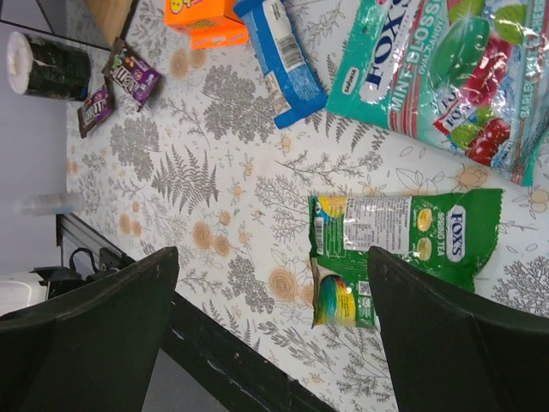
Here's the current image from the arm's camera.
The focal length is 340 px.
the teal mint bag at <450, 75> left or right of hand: right
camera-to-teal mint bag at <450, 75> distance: 23.8 centimetres
